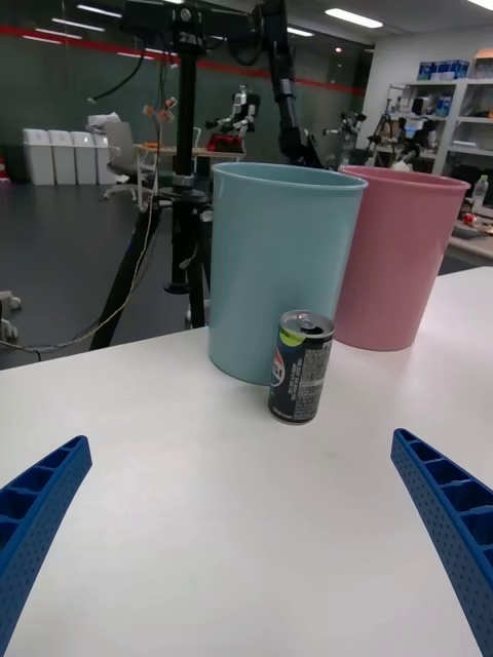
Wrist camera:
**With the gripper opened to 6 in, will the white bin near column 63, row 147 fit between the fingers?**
No.

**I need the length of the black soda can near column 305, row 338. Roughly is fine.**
About 4 in.

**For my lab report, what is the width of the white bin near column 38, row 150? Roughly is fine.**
About 14 in.

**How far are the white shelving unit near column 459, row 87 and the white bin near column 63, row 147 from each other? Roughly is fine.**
About 240 in.

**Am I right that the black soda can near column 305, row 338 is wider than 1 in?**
Yes.

